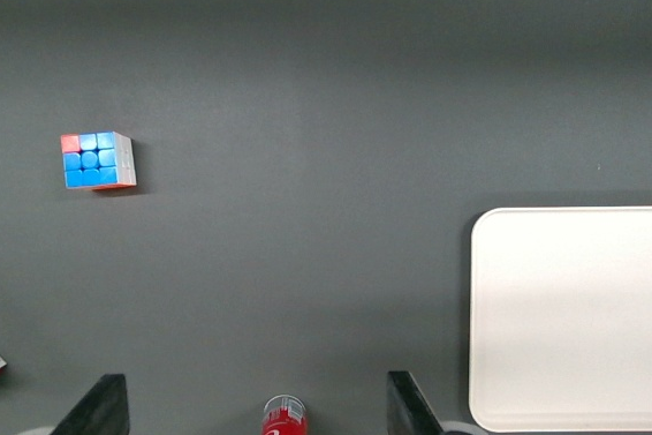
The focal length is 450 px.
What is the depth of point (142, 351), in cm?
53.5
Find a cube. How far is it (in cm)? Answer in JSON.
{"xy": [97, 158], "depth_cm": 46.5}
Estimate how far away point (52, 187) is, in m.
0.522
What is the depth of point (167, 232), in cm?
52.5
